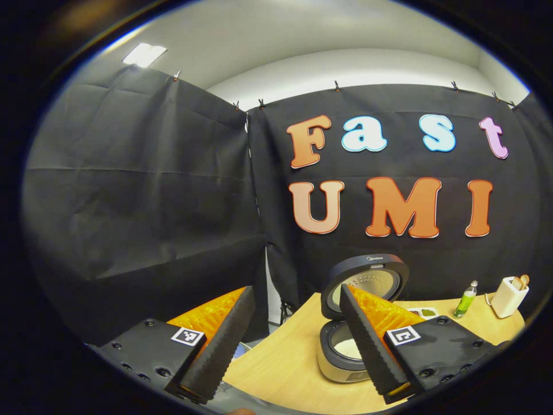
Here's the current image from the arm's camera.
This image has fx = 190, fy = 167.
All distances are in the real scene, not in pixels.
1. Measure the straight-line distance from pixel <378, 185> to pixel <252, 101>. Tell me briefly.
I get 1054 mm.
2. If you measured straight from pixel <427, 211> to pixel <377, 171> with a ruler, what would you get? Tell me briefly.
approx 325 mm
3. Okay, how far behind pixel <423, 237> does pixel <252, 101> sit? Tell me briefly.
About 470 mm.
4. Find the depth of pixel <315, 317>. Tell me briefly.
671 mm from the camera.
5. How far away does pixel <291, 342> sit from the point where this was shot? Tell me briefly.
Roughly 499 mm.
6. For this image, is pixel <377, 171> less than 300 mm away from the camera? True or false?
False
